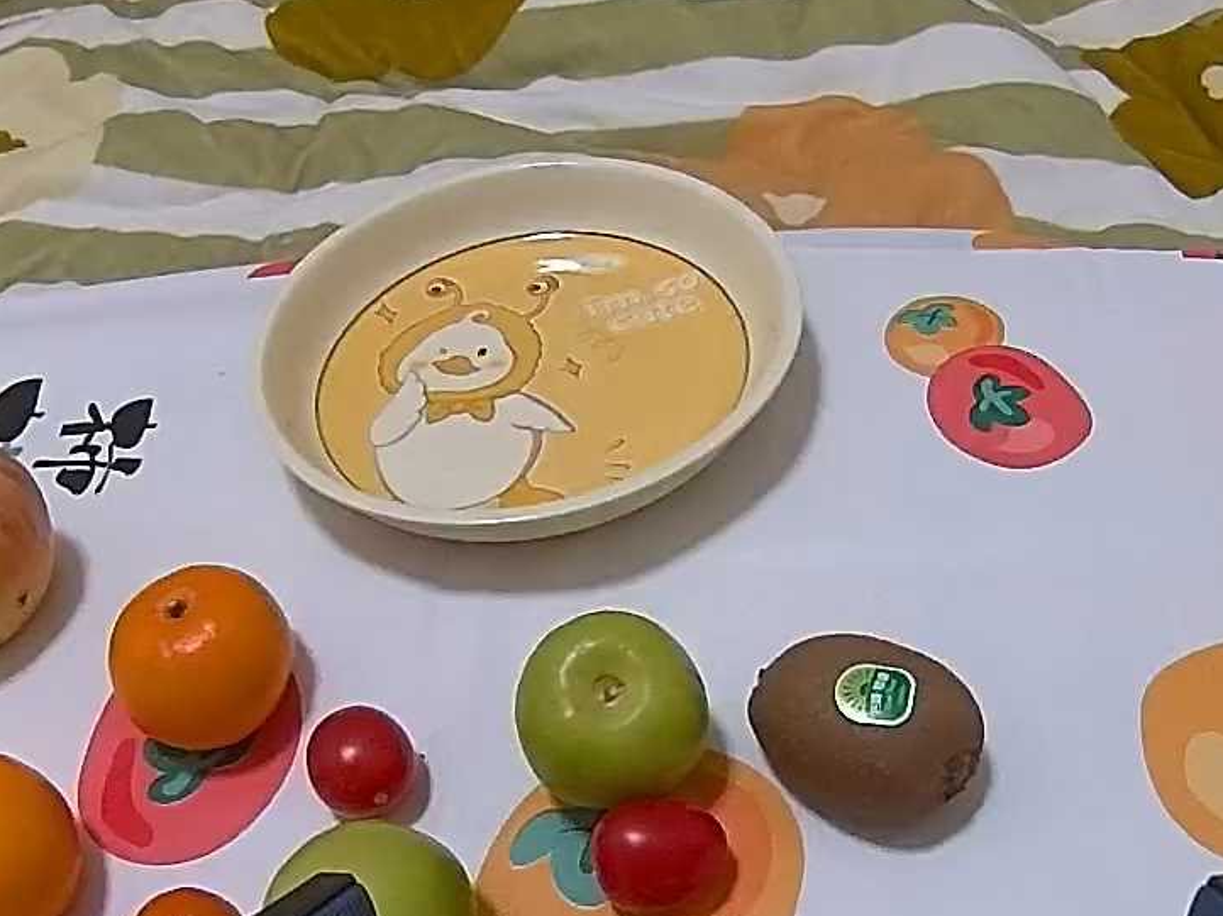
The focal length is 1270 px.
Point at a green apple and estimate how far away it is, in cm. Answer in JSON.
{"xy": [607, 688], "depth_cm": 32.9}
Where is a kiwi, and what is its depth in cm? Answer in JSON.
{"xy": [871, 733], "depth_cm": 32.7}
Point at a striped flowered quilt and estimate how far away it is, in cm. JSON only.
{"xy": [956, 16], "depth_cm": 89.6}
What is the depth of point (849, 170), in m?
0.823
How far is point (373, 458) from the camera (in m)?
0.431
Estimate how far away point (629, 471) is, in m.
0.424
